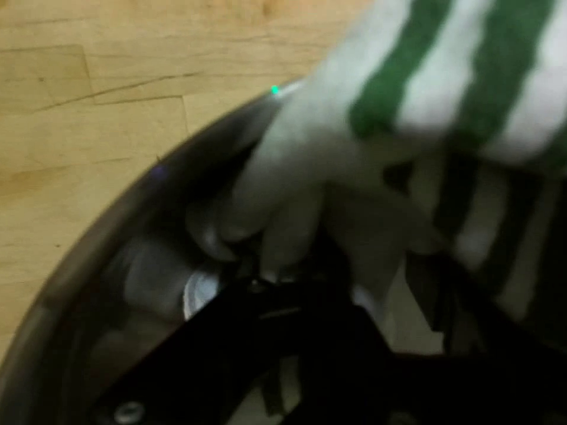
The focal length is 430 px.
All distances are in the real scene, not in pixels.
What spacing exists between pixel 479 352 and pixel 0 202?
7.38 inches

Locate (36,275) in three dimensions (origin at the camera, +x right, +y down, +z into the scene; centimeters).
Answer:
(-10.9, 2.8, 19.3)

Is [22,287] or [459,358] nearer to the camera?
[459,358]

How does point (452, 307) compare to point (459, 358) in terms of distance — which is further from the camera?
point (452, 307)

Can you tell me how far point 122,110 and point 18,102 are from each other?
0.039m

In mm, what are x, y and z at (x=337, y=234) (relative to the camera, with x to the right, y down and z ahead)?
(16, 7, 130)

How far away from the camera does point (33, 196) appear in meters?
0.185

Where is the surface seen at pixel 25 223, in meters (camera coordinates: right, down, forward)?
(-0.110, 0.005, 0.187)

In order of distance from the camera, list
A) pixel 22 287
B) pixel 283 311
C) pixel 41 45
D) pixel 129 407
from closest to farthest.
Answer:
pixel 129 407
pixel 283 311
pixel 41 45
pixel 22 287

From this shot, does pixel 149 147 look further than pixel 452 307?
Yes

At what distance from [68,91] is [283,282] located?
122mm

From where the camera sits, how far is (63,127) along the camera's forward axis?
18.1 cm

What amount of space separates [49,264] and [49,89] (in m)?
0.075

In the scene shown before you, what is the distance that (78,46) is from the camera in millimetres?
175

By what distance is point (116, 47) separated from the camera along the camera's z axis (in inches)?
6.98

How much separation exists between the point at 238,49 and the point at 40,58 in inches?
3.08

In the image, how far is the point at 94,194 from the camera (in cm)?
18.9

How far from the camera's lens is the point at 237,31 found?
0.605 ft

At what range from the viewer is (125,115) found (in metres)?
0.184

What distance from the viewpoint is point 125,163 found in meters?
0.189

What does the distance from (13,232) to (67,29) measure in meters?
0.087

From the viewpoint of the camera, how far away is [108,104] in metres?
0.182

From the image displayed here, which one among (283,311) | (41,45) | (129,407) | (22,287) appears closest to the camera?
(129,407)
